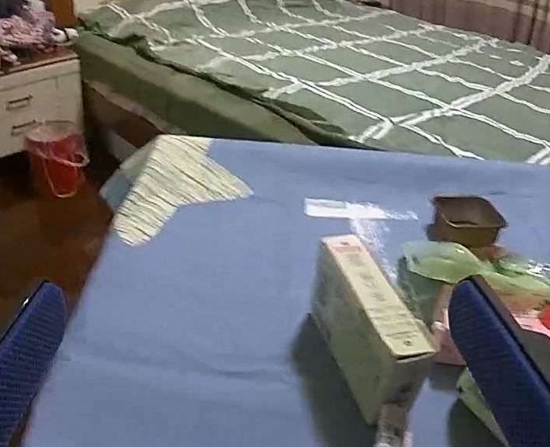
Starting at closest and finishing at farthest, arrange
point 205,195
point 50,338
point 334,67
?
1. point 50,338
2. point 205,195
3. point 334,67

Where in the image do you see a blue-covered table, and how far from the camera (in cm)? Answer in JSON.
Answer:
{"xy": [209, 264], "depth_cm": 43.0}

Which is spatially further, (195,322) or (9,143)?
(9,143)

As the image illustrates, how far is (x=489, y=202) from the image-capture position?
489 millimetres

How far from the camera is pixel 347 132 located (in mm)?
1131

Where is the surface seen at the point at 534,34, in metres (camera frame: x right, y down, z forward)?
(1.793, -1.213, 2.718)

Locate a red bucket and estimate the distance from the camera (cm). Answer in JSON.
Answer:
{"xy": [58, 159], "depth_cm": 176.1}

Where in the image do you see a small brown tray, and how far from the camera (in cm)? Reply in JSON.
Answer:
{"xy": [467, 219], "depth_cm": 46.0}

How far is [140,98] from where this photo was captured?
1.664 metres

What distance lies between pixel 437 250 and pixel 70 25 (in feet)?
7.390

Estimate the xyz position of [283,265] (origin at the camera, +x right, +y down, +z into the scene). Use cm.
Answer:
(0.8, 3.9, 43.4)

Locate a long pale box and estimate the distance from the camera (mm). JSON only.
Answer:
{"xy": [368, 326], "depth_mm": 287}

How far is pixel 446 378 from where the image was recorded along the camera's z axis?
0.334 m

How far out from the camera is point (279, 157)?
1.860 ft

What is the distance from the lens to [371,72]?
160.9cm

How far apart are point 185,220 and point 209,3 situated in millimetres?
1995

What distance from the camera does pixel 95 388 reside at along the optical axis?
30.8 centimetres

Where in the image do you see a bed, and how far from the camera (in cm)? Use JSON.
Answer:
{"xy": [333, 62], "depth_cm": 166.7}

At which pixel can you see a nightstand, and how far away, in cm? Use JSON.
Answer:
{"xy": [15, 109], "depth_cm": 173.7}

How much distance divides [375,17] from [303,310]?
2519 millimetres

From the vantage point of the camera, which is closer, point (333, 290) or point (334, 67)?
point (333, 290)

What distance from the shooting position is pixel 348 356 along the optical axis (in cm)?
32.0

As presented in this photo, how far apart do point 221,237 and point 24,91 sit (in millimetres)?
1696
